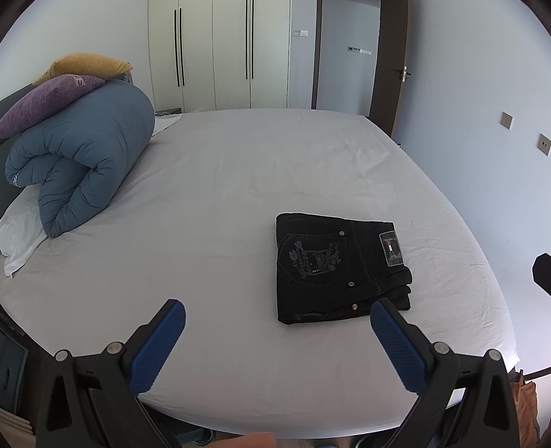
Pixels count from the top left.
Please estimate how far the surface at 383,106 lies from the surface at 315,125. Round it.
186 centimeters

Looking at this photo, would you say the surface at 250,61 is nearer to the camera than the surface at 268,290? Reply YES or NO.
NO

Point to the folded pants.
341,270

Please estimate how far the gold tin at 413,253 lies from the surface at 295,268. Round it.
I can't find the gold tin in this picture.

Give the depth of the bed at 222,186 relative to the camera. Round it.
70 centimeters

